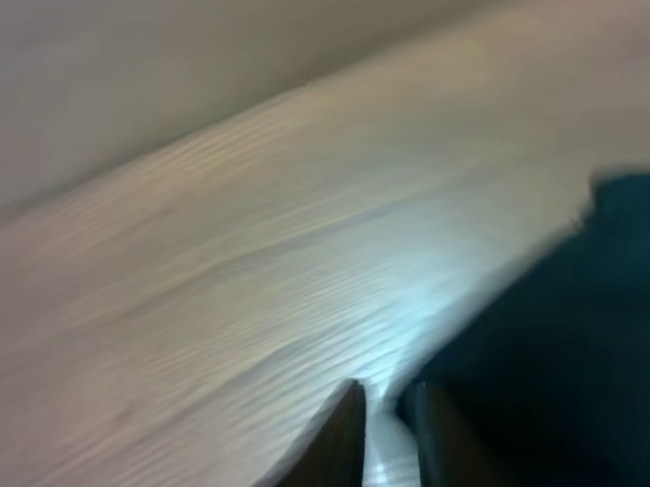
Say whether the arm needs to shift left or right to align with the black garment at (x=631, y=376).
Right for the black garment at (x=631, y=376).
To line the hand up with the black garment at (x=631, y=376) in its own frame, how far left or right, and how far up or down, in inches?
Shift 7.3 inches right and 6.5 inches down.
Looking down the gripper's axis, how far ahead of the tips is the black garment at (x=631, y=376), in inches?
Around 7.6 inches forward.
